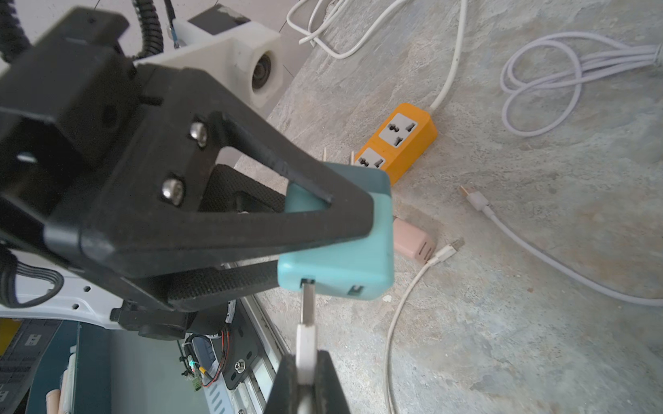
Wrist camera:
Question: Can you tell how far pixel [136, 318] is from the camera? In cm, please. Reply in plain English.
Answer: 28.7 centimetres, roughly.

Question: Give me the range from the camera to pixel [362, 111]. In cm, please. Reply in plain English.
Answer: Maybe 41.4 centimetres.

Question: Farther one, pixel [265, 274] or pixel [431, 184]? Reply in plain English.
Answer: Pixel [431, 184] is further.

Question: Camera-to-pixel [151, 149] range? In cm, please. Reply in plain English.
Answer: I'd say 7.5 centimetres.

